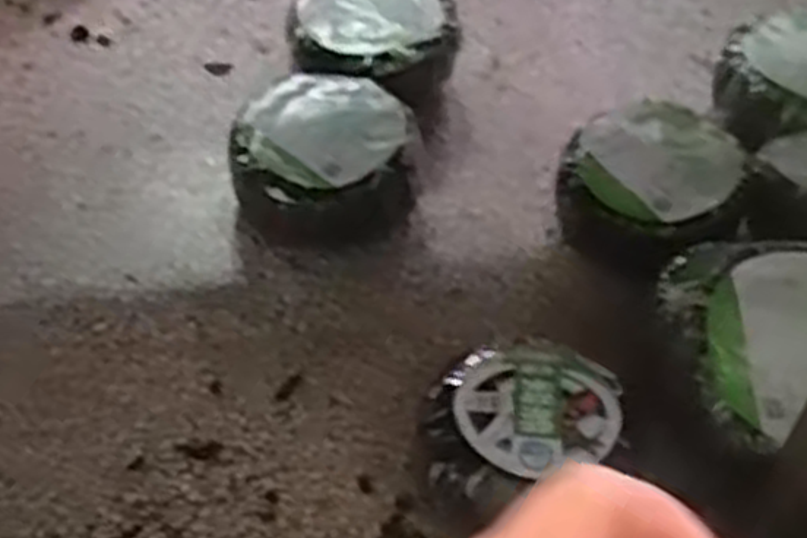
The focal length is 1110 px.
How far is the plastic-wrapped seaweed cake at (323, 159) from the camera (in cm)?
114.9
